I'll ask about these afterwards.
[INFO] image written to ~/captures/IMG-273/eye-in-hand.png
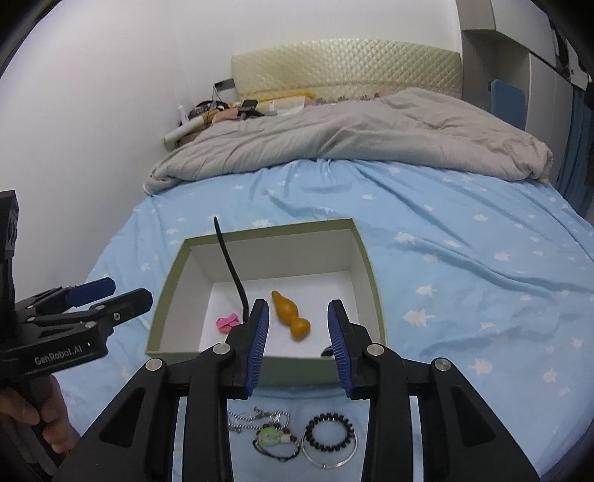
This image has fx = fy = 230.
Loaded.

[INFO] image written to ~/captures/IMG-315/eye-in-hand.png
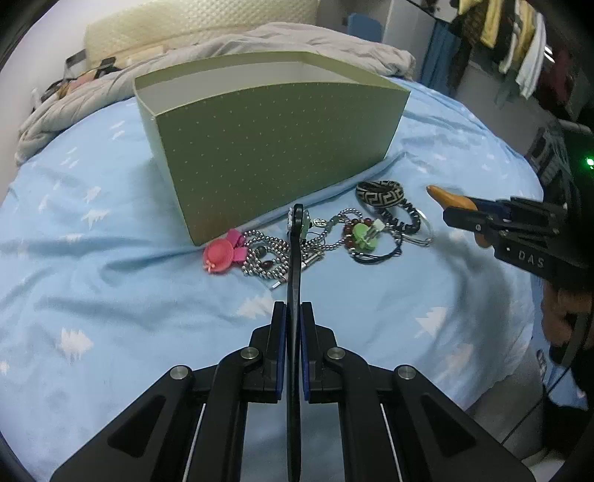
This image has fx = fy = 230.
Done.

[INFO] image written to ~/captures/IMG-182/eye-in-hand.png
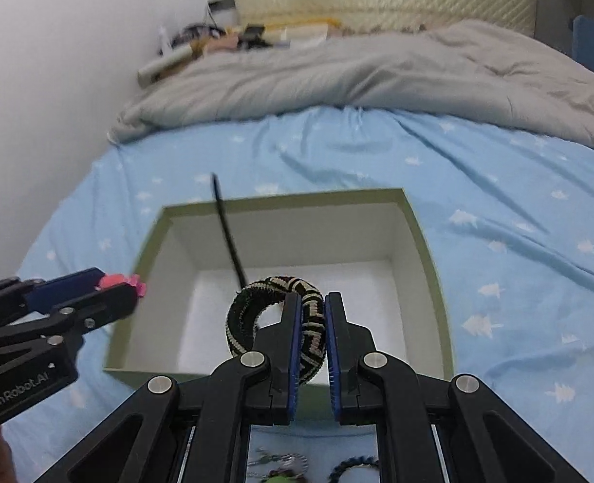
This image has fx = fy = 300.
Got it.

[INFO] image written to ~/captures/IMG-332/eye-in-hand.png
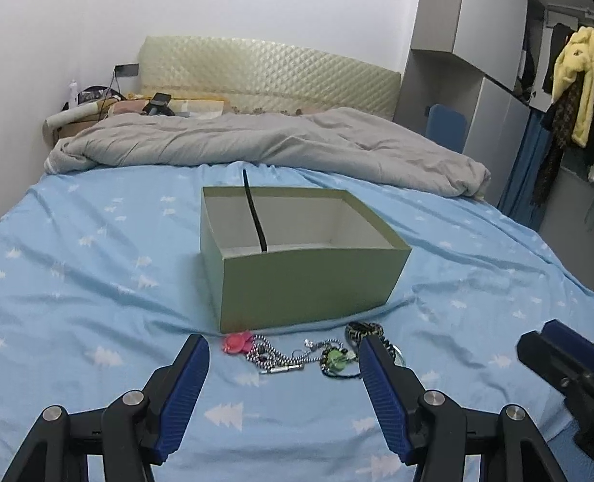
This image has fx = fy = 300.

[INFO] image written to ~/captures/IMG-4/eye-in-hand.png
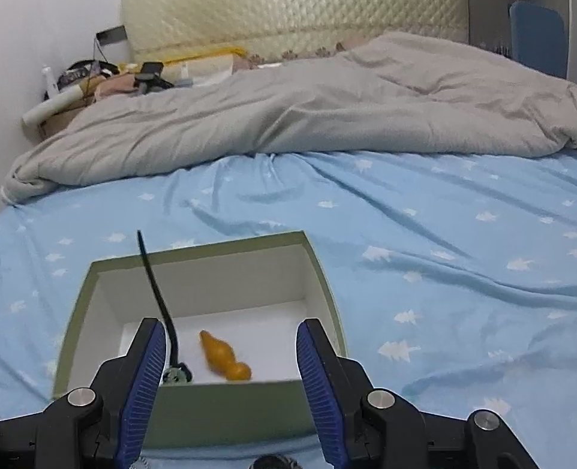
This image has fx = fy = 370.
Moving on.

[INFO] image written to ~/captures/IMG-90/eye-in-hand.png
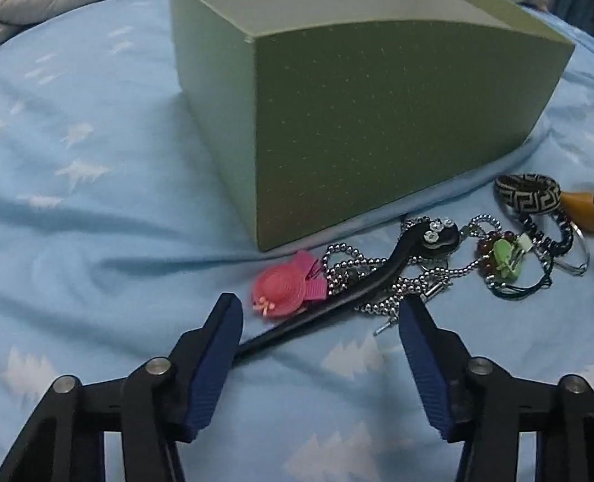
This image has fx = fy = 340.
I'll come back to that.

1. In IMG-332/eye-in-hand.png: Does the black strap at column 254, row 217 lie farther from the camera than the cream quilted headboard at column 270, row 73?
No
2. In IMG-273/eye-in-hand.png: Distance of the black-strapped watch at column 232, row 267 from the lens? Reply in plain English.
Its depth is about 30.7 cm.
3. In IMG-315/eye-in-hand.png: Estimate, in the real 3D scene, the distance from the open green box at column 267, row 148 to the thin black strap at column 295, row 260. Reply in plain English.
~7.7 cm
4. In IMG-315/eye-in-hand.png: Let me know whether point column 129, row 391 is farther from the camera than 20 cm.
No
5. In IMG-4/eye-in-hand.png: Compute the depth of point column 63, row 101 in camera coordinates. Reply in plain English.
136.0 cm from the camera.
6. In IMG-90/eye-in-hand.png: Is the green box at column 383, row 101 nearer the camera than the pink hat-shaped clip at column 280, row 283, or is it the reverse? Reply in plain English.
The green box.
